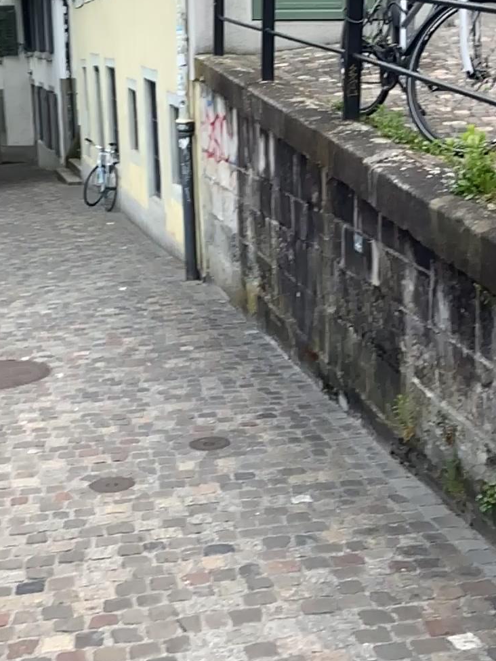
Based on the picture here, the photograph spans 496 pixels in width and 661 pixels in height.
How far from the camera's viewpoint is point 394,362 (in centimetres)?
464

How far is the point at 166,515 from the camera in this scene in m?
4.08

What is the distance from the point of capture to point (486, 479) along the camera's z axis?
3779 mm

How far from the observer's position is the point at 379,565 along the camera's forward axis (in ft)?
11.7

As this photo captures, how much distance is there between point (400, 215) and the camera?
4104 millimetres

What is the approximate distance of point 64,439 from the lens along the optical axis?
501 centimetres

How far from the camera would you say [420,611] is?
10.7 ft
